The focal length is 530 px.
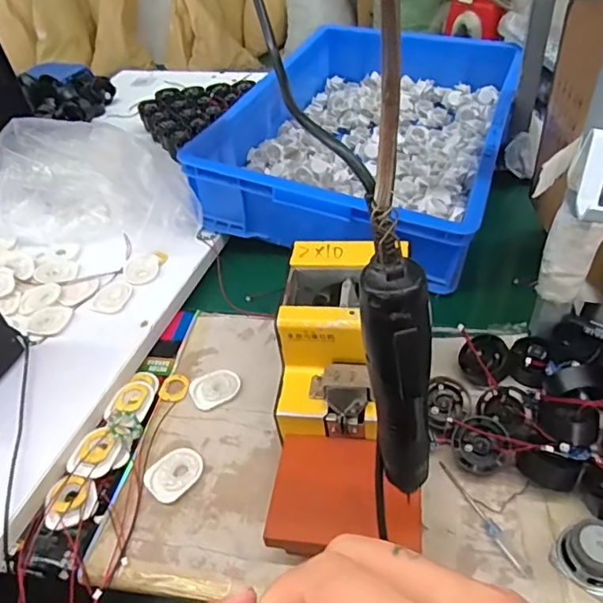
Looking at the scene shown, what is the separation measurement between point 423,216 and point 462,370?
196 mm

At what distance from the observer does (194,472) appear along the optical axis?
55.0cm

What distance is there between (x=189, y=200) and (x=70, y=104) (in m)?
0.548

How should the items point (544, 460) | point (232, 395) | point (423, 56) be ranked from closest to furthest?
point (544, 460) → point (232, 395) → point (423, 56)

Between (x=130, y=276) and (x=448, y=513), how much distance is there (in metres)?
0.515

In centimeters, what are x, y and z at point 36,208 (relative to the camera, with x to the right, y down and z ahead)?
(-41.7, -14.6, 83.9)

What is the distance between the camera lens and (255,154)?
0.877m

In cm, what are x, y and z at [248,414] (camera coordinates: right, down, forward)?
(-5.9, 12.7, 60.1)

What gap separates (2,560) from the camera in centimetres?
49.5

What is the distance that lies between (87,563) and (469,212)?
21.97 inches

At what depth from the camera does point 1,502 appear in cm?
50.8

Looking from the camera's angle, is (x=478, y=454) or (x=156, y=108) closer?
(x=478, y=454)

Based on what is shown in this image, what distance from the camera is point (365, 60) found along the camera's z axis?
1.142 m

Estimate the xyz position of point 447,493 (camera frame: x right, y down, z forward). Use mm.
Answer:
(139, 183, 510)

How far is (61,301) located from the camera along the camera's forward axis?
2.362 feet

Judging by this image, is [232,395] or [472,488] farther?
[232,395]

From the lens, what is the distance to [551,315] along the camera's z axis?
1.920ft

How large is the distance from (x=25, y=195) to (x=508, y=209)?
793mm

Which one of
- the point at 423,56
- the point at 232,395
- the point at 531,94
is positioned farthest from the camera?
the point at 423,56

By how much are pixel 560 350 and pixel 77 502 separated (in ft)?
1.703

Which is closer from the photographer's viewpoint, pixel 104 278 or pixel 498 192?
pixel 104 278

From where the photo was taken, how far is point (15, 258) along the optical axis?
78.4 cm

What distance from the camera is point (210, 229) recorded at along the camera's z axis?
0.803m
